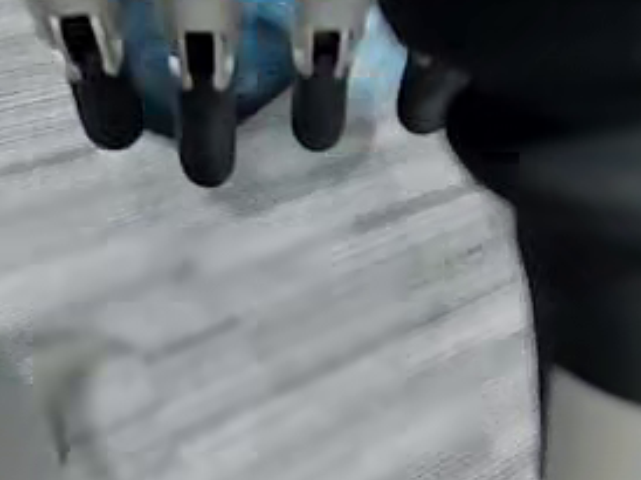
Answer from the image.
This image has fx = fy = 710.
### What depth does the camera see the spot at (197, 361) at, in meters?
Approximately 0.585 meters.

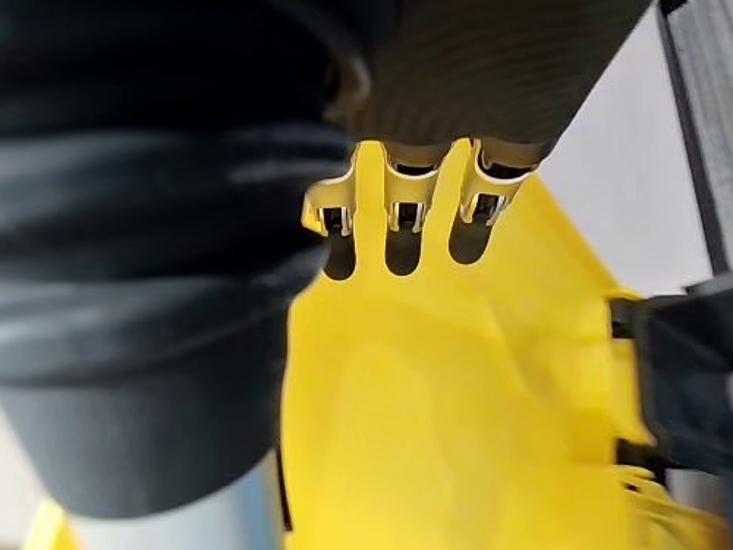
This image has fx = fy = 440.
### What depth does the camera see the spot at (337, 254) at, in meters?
Approximately 0.166 meters.

